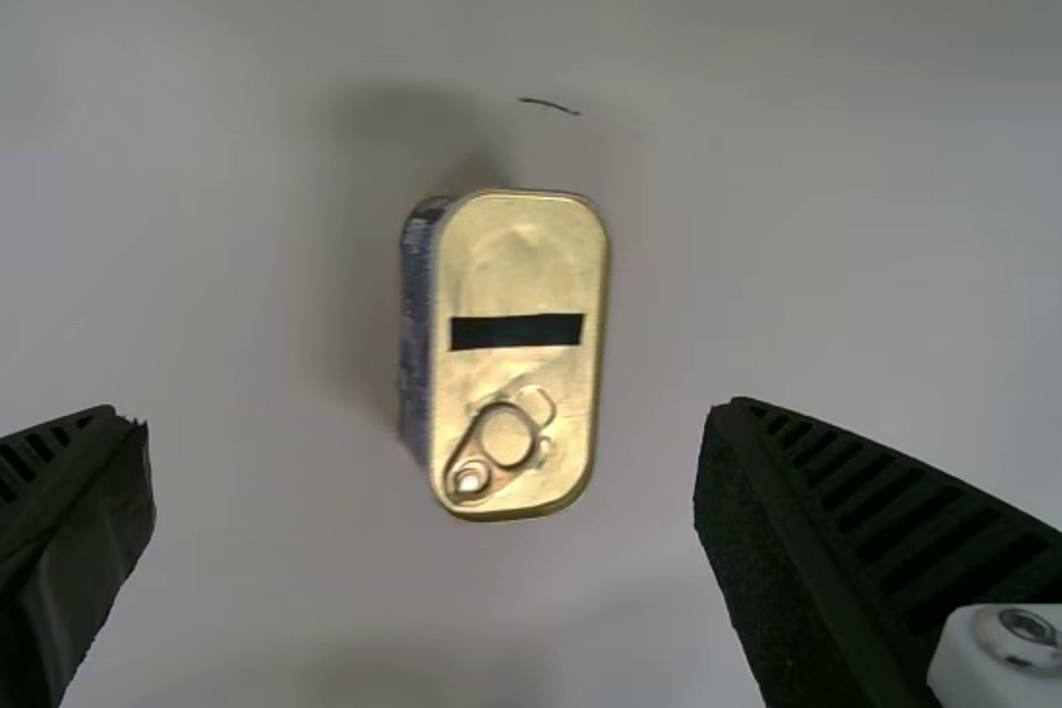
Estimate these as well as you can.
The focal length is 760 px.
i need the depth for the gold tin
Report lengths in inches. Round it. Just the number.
8

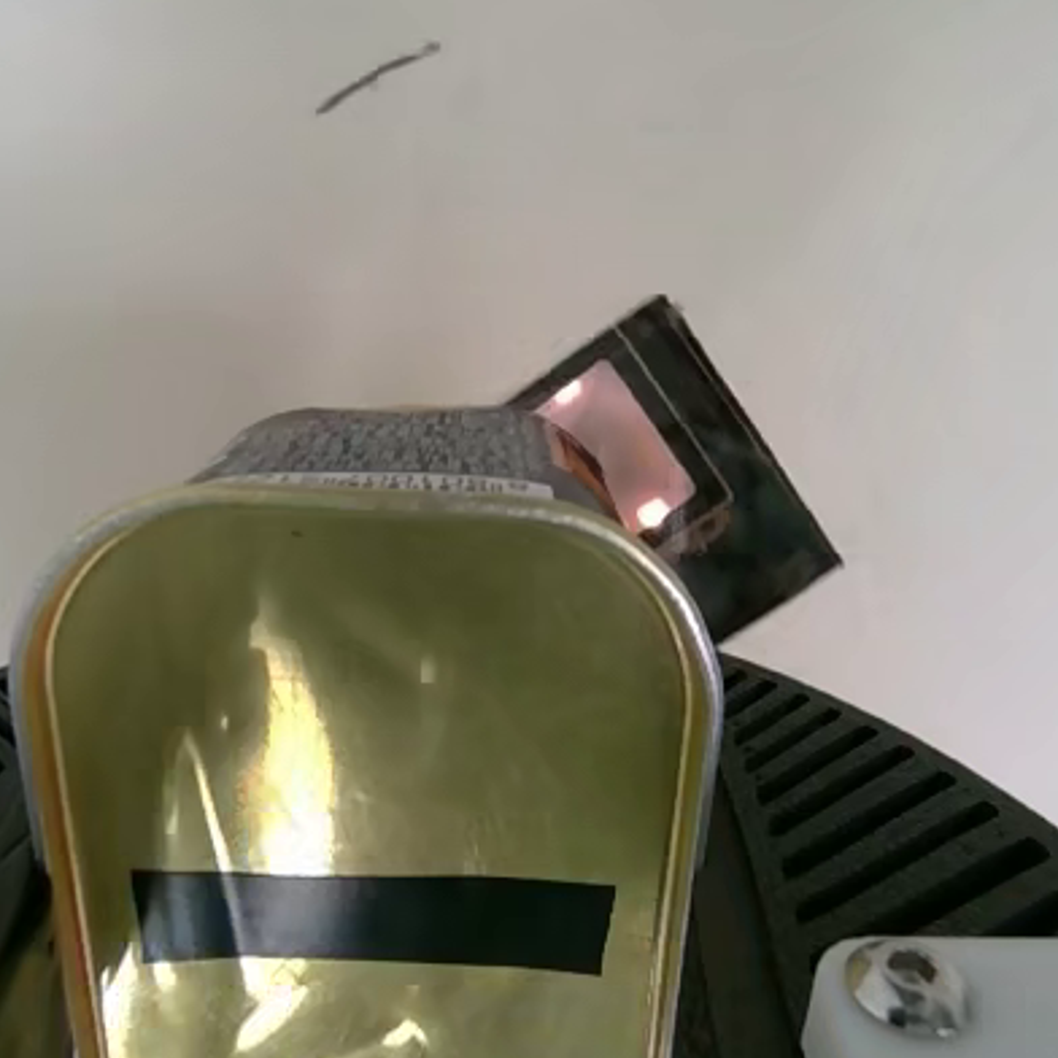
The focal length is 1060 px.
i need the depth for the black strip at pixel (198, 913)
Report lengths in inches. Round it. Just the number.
4

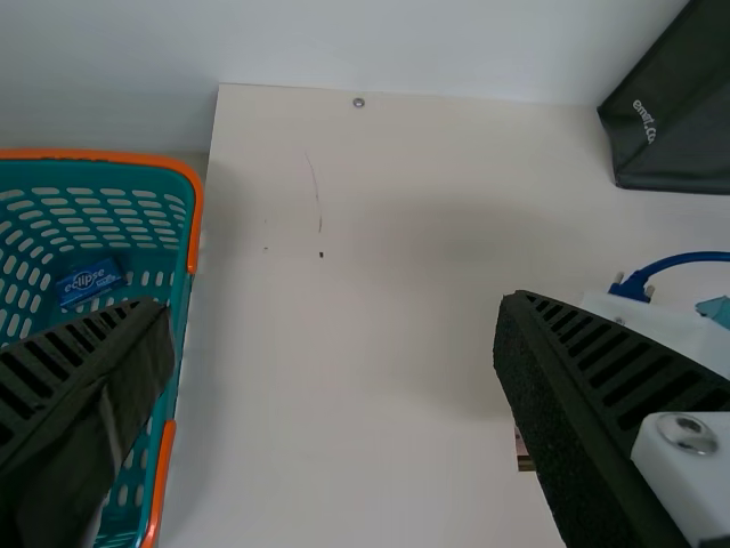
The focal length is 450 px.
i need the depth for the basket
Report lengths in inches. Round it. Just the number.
20

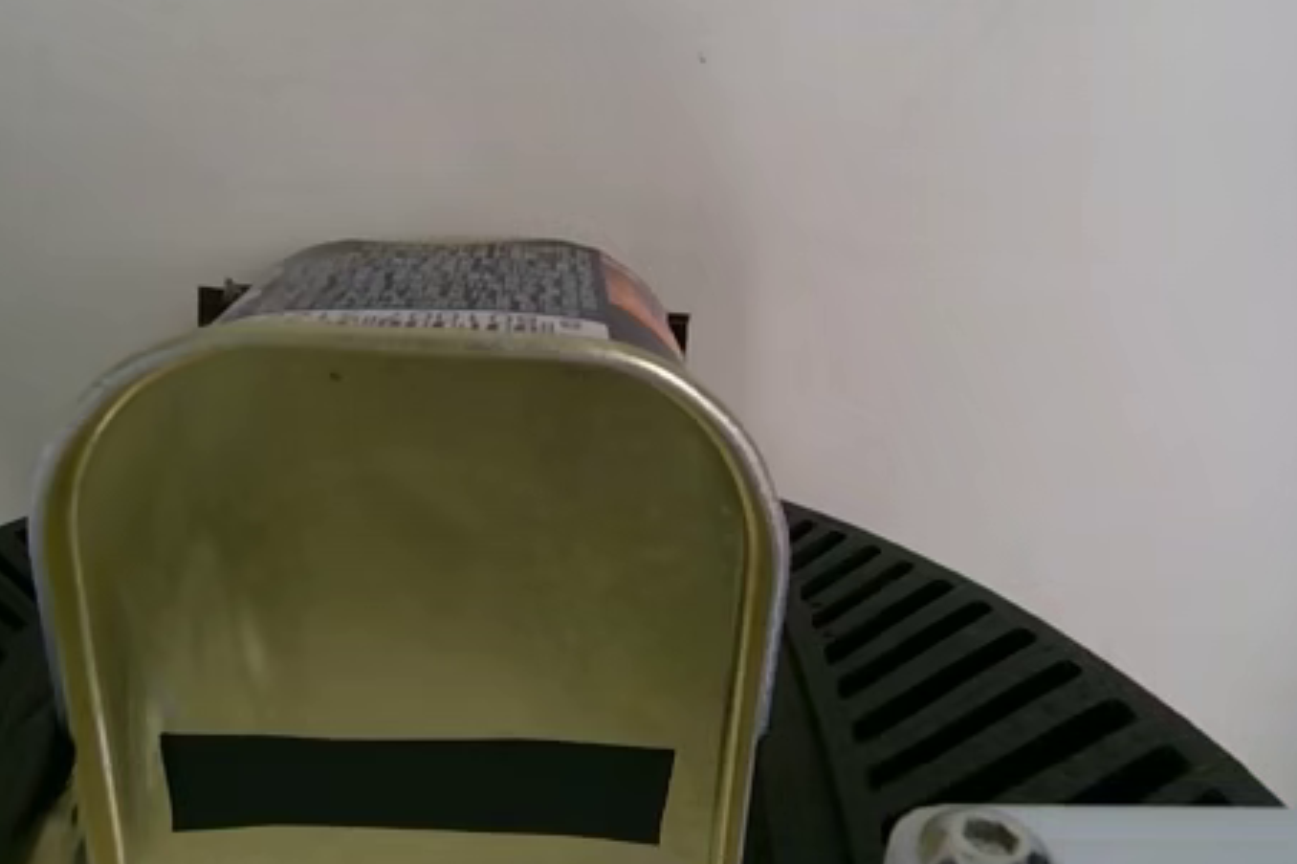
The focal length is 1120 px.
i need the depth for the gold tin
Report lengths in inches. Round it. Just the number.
4

